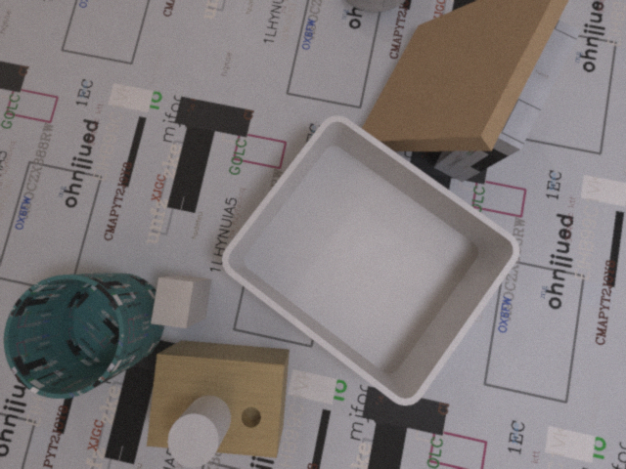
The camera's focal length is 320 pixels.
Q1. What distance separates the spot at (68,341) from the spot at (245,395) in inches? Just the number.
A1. 7.0

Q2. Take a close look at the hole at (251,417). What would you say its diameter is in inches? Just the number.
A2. 0.6

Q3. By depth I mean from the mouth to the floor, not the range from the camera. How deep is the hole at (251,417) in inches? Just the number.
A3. 0.5

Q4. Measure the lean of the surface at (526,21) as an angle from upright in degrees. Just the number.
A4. 37

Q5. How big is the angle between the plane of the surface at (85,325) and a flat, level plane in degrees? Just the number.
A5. 0

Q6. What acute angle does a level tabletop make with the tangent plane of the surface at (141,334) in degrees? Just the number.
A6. 89

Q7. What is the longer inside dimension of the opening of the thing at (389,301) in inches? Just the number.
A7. 7.0

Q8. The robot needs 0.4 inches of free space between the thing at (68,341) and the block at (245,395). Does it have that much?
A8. yes

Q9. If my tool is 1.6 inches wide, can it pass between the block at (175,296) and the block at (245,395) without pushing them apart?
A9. no

